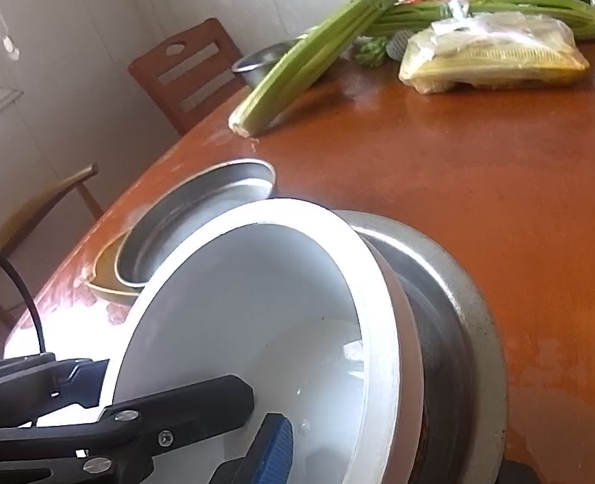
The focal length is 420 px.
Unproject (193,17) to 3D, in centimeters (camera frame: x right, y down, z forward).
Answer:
(-39.7, -80.5, 133.3)

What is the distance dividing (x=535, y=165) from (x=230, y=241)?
265 millimetres

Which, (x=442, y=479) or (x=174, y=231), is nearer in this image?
(x=442, y=479)

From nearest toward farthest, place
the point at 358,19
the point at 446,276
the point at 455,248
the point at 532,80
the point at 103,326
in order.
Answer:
the point at 446,276
the point at 455,248
the point at 103,326
the point at 532,80
the point at 358,19

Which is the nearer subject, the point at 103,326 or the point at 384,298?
the point at 384,298

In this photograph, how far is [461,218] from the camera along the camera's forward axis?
0.878 ft

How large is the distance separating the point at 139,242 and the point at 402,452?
30.9cm

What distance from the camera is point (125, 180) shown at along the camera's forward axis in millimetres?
1329

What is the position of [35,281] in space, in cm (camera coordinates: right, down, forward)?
(-73.1, 7.0, 100.7)

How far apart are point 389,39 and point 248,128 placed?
25.8 cm

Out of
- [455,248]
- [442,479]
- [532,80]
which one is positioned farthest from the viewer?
[532,80]

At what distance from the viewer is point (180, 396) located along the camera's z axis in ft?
0.399

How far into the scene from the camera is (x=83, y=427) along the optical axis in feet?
0.312

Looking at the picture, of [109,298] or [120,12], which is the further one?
[120,12]

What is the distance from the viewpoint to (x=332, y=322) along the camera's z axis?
0.137 m

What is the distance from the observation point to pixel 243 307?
14.1 cm

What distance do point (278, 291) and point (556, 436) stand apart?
0.130 metres

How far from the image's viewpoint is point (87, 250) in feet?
1.539

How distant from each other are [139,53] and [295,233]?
59.81 inches

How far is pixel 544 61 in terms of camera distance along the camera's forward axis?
367 mm

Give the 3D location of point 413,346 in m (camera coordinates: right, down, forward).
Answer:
(0.022, 0.020, 0.078)

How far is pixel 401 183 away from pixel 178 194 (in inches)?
7.38

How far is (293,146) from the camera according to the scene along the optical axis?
0.454 meters
